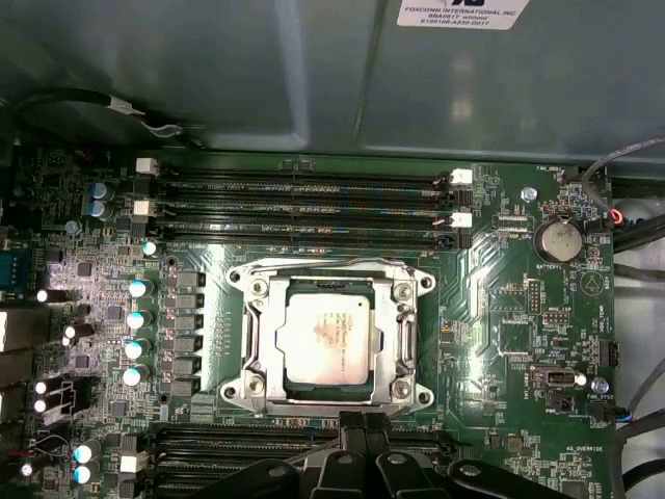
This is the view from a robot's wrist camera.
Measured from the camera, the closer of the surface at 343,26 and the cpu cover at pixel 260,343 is the surface at 343,26.
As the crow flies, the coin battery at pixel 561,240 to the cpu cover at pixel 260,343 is 15.5 cm.
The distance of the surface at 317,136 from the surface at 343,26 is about 8.2 cm.
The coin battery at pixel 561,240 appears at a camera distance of 20.1 cm.
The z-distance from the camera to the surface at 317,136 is 19.0 cm.
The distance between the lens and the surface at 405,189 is 20.5 cm.
